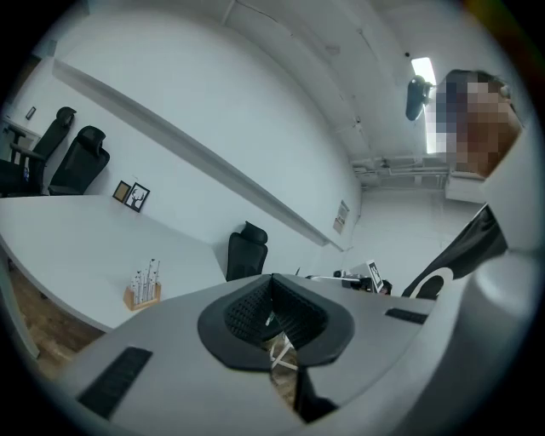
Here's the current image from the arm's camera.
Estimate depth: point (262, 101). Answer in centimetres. 104.4 cm
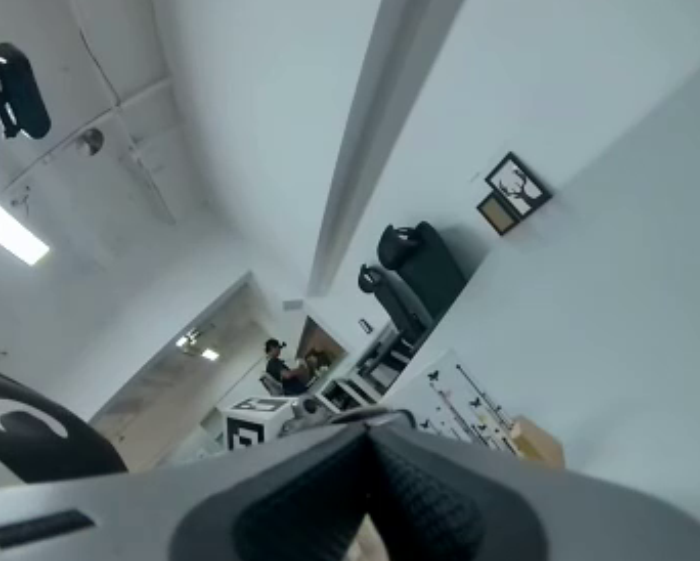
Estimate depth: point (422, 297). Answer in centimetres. 150.2 cm
